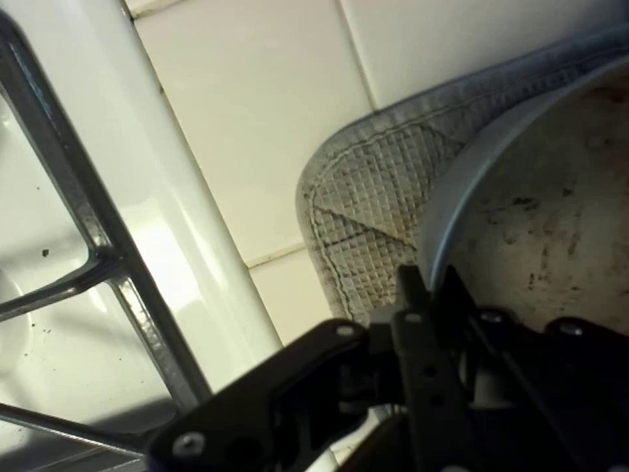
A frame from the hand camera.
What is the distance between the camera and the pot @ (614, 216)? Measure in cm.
21.0 cm.

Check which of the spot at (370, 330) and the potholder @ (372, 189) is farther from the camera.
The potholder @ (372, 189).

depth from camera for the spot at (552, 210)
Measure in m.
0.210 m.

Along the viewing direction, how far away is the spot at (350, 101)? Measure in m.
0.205 m.

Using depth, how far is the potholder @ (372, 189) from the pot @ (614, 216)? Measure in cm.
11.0 cm.

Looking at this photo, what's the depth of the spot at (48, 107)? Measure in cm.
21.1 cm.

